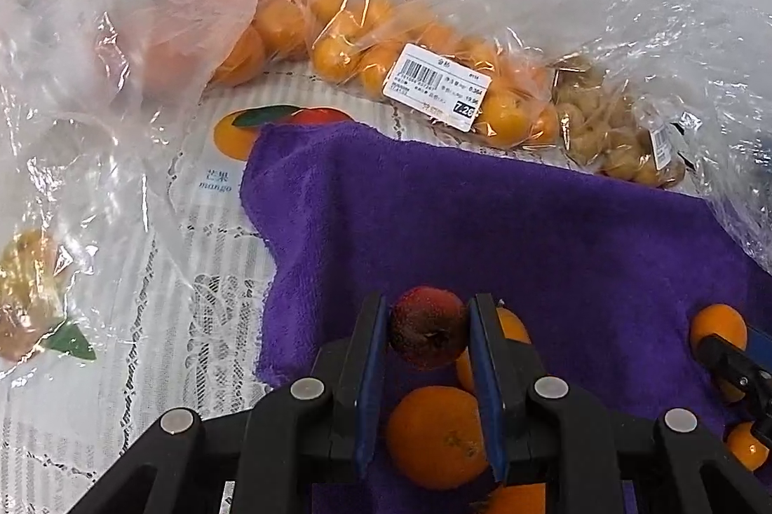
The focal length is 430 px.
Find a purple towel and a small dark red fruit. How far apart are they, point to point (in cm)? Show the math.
Purple towel: at (546, 230), depth ~ 23.7 cm
Small dark red fruit: at (427, 325), depth ~ 11.1 cm
Difference across the image ~ 6.9 cm
Depth difference = 23.7 - 11.1 = 12.6 cm
Total distance = sqrt(difference across the image**2 + depth difference**2) = sqrt(6.9**2 + 12.6**2) = 14.4 cm
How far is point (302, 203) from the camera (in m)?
0.171
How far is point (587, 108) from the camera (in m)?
0.286
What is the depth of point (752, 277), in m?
0.259
